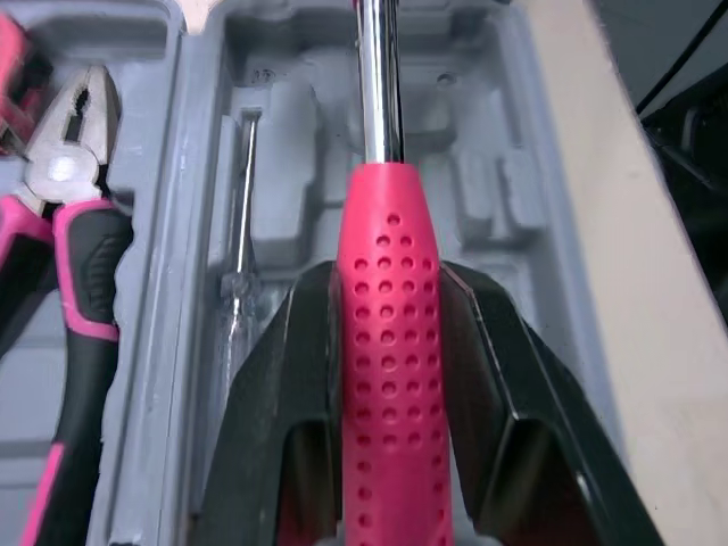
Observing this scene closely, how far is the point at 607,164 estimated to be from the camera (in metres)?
0.168

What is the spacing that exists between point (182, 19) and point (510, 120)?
4.73 inches

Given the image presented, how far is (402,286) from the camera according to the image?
0.274 ft

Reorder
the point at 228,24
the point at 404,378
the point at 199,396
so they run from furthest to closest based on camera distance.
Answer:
the point at 228,24, the point at 199,396, the point at 404,378

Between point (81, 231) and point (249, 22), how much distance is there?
0.091 metres

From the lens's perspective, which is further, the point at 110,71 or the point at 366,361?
the point at 110,71

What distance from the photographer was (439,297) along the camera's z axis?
8.6cm

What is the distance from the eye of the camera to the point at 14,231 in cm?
12.7

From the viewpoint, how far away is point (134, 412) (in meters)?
0.113

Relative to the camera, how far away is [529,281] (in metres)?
0.142

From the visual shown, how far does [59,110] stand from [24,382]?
87 mm

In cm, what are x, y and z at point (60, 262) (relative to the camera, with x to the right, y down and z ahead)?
(-8.8, -0.3, 12.6)

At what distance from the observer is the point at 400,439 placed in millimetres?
79

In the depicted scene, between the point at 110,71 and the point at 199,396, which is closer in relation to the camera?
the point at 199,396

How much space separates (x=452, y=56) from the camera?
0.175 metres

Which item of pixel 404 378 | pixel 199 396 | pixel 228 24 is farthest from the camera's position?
pixel 228 24

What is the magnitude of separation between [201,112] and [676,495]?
0.185m

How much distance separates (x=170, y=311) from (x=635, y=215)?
0.161 m

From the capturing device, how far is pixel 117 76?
0.506 ft

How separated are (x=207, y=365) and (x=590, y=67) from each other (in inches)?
7.59

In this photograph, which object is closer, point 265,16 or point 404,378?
point 404,378

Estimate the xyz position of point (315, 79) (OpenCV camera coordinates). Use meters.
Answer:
(-0.018, -0.074, 0.168)

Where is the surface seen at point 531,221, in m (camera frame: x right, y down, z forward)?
(0.053, -0.017, 0.139)
